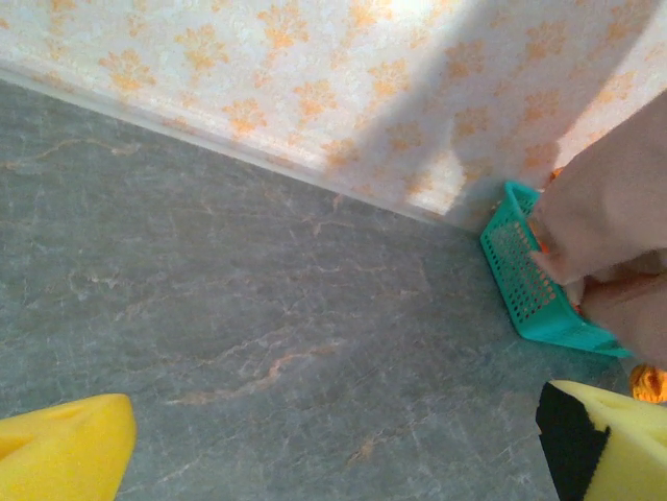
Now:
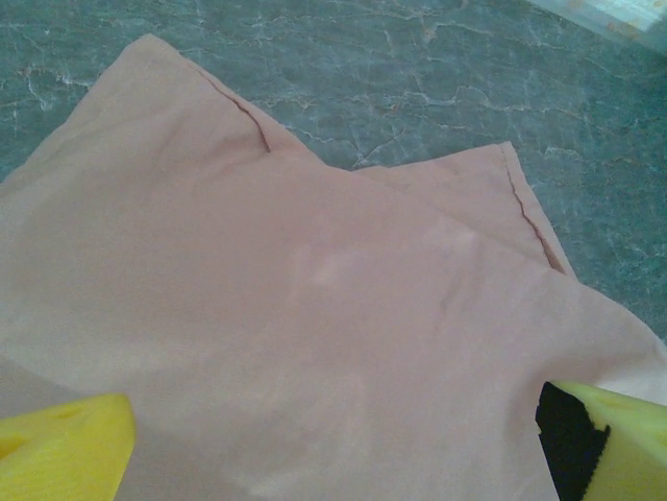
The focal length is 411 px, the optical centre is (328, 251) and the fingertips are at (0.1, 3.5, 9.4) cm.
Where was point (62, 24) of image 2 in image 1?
[89, 245]
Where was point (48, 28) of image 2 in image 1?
[81, 249]
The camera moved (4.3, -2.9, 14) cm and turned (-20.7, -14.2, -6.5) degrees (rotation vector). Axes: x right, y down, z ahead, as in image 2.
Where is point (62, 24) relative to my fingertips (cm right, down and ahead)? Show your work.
Match in image 1: (89, 245)
Lens distortion: small
Corrected for the turn = (89, 245) rotated by (20.7, 14.2, 6.5) degrees = (208, 76)
Shift in x = 208 − 62 = 146 px
Pixels from centre = 208 − 328 = -120 px
Depth = (focal length × move right − pixels from centre × move ahead) ÷ shift = (411 × 4.3 − (-120) × 14) ÷ 146 = (1767.3 − (-1680)) ÷ 146 = 3447.3 ÷ 146 = 23.6 cm
Right of the camera ≈ -15.5 cm
Down from the camera ≈ -13.2 cm
Offset = (right, down, depth) − fingertips = (-15.5, -13.2, 23.6) − (0.1, 3.5, 9.4) = (-15.6, -16.7, 14.2) cm
Would the fingertips close on that exact spot? no
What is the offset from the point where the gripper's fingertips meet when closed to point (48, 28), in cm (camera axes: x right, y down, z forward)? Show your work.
Match in image 1: (81, 249)
Lens distortion: small
Corrected for the turn = (81, 249) rotated by (20.7, 14.2, 6.5) degrees = (201, 80)
Shift in x = 201 − 48 = 153 px
Pixels from centre = 201 − 328 = -127 px
Depth = (focal length × move right − pixels from centre × move ahead) ÷ shift = (411 × 4.3 − (-127) × 14) ÷ 153 = (1767.3 − (-1778)) ÷ 153 = 3545.3 ÷ 153 = 23.2 cm
Right of the camera ≈ -16.0 cm
Down from the camera ≈ -12.7 cm
Offset = (right, down, depth) − fingertips = (-16.0, -12.7, 23.2) − (0.1, 3.5, 9.4) = (-16.1, -16.2, 13.8) cm
Would the fingertips close on that exact spot? no
